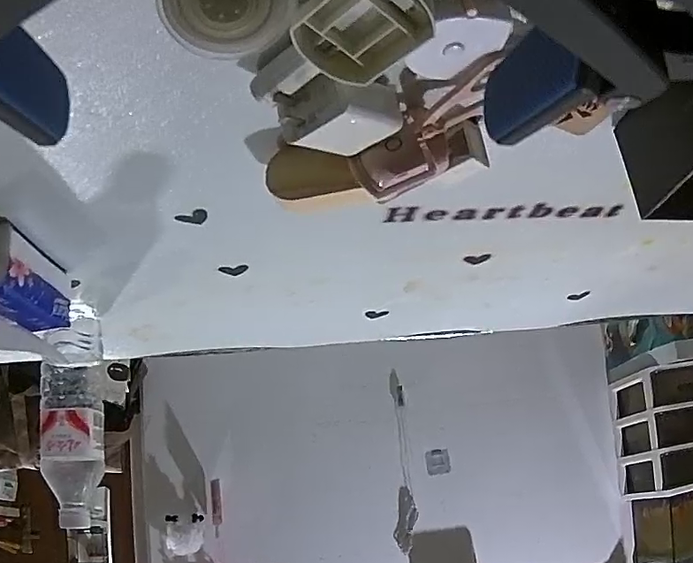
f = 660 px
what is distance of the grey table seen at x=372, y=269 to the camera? ~62.6 cm
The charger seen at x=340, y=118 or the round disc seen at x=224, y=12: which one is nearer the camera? The round disc
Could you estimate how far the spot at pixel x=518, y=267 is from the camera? ~65.9 cm
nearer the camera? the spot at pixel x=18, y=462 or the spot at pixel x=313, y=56 The spot at pixel x=313, y=56
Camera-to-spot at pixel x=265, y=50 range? ~31.7 cm
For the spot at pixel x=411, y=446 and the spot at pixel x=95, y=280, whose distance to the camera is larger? The spot at pixel x=411, y=446
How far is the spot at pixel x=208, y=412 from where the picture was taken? ~141.2 cm
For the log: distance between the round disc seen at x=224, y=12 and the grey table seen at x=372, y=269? ~40.1 cm
